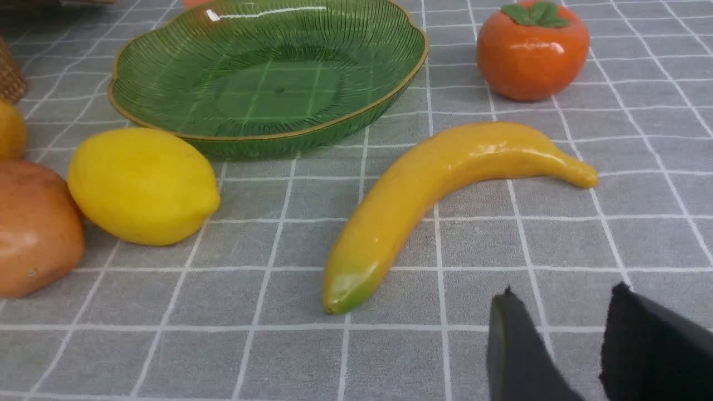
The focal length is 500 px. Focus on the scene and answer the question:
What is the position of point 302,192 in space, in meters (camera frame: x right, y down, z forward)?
(-0.043, -0.011, 0.331)

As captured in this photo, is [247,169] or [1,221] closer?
[1,221]

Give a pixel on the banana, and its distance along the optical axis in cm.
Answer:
(434, 190), 28.6 cm

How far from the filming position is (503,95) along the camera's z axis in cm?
39.5

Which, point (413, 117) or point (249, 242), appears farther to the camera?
point (413, 117)

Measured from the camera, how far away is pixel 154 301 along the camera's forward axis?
0.28 metres

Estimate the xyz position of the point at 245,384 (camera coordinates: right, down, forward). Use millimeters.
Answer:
(-57, 81, 237)

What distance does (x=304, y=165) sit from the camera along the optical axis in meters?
0.35

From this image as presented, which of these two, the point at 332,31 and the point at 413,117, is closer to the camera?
the point at 413,117

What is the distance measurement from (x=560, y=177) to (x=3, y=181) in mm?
316

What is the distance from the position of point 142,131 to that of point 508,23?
256mm

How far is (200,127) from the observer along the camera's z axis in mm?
393

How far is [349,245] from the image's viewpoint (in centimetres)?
25.3

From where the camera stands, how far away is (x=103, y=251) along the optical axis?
304 mm

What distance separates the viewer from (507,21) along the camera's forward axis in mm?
363

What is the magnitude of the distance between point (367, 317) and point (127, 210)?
13.8 cm

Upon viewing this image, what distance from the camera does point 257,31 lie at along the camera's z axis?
1.573 ft

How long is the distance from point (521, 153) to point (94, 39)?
465mm
